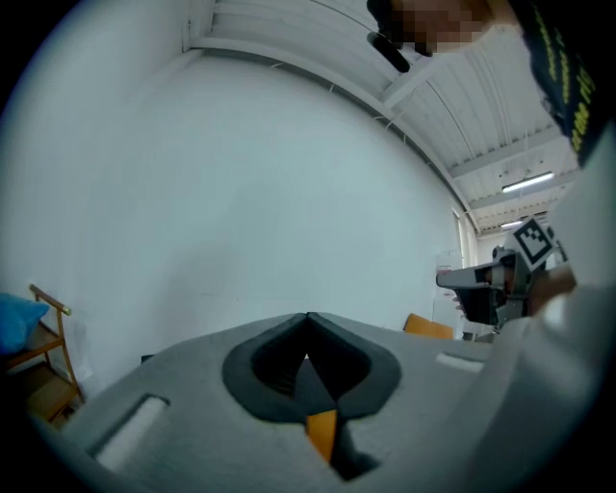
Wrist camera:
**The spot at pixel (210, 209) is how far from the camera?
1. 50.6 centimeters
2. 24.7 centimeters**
1. 50.6 centimeters

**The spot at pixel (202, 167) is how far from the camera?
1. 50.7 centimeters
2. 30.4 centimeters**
1. 50.7 centimeters

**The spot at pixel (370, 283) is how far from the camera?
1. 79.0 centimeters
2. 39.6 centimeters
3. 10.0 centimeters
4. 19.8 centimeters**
1. 79.0 centimeters

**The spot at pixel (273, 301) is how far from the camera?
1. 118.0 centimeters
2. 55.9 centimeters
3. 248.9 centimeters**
2. 55.9 centimeters

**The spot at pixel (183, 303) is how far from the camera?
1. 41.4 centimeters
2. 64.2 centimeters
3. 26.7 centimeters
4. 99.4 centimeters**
1. 41.4 centimeters

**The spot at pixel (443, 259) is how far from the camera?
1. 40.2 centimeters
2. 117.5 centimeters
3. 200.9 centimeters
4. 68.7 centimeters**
2. 117.5 centimeters

